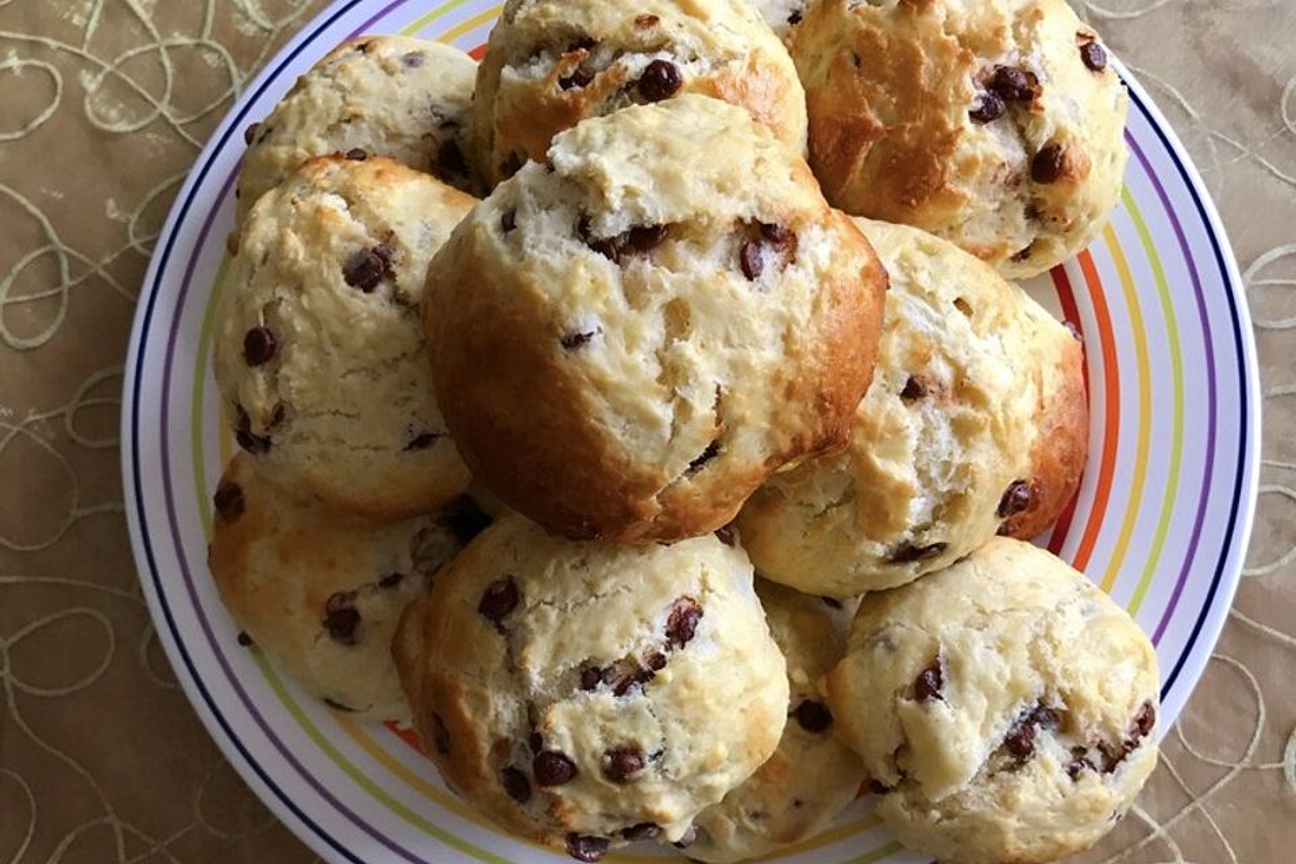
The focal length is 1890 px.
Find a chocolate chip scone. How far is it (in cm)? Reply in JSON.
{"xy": [654, 321], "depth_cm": 38.4}
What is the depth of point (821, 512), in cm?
43.1
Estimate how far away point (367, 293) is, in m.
0.423
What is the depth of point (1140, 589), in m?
0.474
